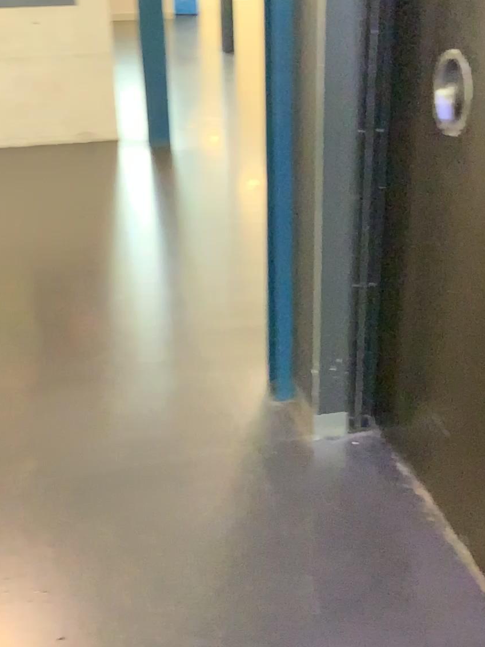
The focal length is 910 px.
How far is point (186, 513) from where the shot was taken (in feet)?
8.16

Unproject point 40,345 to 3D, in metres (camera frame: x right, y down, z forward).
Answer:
(-0.73, 0.08, 3.37)

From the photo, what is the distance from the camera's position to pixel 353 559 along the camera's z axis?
7.53 feet

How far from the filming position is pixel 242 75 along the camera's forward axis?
2.63 metres

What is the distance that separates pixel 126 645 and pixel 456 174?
1.30 metres

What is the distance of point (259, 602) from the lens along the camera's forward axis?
217cm

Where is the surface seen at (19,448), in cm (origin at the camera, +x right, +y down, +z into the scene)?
(-67, 37, 278)

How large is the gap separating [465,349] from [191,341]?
55.3 inches

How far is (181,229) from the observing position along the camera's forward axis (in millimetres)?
4368

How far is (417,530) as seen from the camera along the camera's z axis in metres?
2.39

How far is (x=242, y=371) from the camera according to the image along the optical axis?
3.16 metres

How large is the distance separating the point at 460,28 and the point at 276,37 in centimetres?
53

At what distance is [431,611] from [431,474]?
42 centimetres

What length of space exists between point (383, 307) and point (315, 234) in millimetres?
314

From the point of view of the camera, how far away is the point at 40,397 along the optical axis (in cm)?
304

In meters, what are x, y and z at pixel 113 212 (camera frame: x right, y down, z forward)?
(-0.65, -0.56, 4.61)

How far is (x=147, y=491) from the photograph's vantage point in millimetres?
2573

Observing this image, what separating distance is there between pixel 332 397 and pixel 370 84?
942 mm
